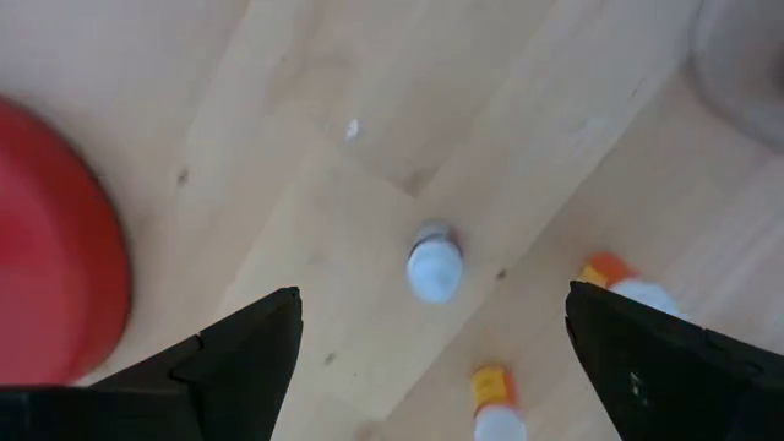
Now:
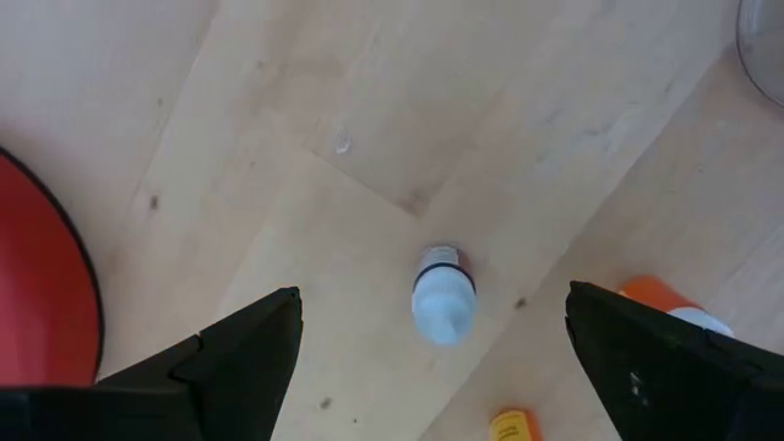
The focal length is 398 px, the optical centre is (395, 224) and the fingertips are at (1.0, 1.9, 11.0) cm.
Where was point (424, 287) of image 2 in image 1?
[418, 257]
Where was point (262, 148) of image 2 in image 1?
[280, 134]
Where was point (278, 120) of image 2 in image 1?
[296, 108]
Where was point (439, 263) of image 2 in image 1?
[432, 237]
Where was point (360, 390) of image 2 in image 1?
[361, 347]
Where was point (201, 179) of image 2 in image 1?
[226, 159]
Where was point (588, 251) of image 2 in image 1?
[561, 230]
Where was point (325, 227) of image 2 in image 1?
[332, 204]
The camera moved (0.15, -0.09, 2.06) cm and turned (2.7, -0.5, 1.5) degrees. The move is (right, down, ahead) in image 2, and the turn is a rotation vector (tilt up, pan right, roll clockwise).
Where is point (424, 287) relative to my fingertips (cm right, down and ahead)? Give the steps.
Match in image 1: (418, 257)
Lens distortion: small, but the point shifts too little to triangulate reliably
Depth ≈ 10.8 cm
Right of the camera = (x - centre x) × depth / focal length = (424 - 395) × 10.8 / 398 = 0.8 cm
Down from the camera = (y - centre y) × depth / focal length = (287 - 224) × 10.8 / 398 = 1.7 cm
From the fingertips = (right, down, depth) - fingertips = (0.8, 1.7, 10.8) - (1.0, 1.9, 11.0) = (-0.2, -0.2, -0.2) cm
Is that point where the fingertips would close? yes
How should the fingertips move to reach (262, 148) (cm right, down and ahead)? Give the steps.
Match in image 1: (280, 134)
Lens distortion: small
Corrected for the turn = (280, 134) rotated by (-2.7, 0.5, -1.5) degrees = (283, 157)
Parallax in x = 283 - 262 = 21 px
Pixels from centre = 283 - 395 = -112 px
Depth = (focal length × move right - pixels from centre × move ahead) / parallax = (398 × 0.15 - (-112) × 2.06) / 21 = (59.7 - (-230.72)) / 21 = 290.42 / 21 = 13.8 cm
Right of the camera = (x - centre x) × depth / focal length = (262 - 395) × 13.8 / 398 = -4.6 cm
Down from the camera = (y - centre y) × depth / focal length = (148 - 224) × 13.8 / 398 = -2.6 cm
From the fingertips = (right, down, depth) - fingertips = (-4.6, -2.6, 13.8) - (1.0, 1.9, 11.0) = (-5.6, -4.5, 2.8) cm
Is that point where the fingertips would close? no
